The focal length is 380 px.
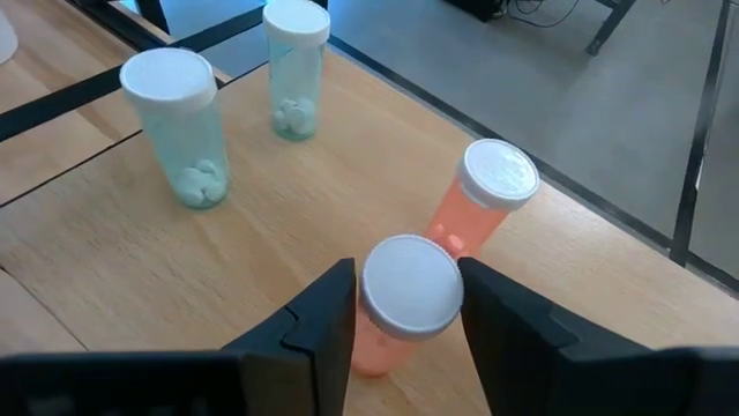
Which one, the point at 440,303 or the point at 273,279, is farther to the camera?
the point at 273,279

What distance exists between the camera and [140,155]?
170mm

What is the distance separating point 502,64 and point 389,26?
70.9cm

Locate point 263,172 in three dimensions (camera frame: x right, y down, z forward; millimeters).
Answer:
(-54, -17, 180)

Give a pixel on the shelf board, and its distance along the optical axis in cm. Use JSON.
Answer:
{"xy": [266, 266], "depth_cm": 15.2}

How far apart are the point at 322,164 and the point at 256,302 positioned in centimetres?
7.7

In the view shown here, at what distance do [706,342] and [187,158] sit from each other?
9.51 inches

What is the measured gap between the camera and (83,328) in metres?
0.13

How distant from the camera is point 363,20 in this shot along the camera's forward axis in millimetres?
2196

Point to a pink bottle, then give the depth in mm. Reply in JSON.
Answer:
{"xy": [403, 294], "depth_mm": 91}

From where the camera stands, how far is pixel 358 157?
0.649 feet

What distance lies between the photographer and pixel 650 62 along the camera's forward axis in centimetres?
257.3

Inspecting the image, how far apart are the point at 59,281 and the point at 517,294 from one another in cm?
15.3

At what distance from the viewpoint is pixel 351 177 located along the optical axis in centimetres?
18.9

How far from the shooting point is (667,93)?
239.8 cm

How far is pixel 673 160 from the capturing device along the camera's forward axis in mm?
2011

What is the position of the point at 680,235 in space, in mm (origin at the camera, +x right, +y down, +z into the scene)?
(1384, 120, 1686)

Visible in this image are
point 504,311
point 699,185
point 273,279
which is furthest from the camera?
point 699,185

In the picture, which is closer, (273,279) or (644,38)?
(273,279)
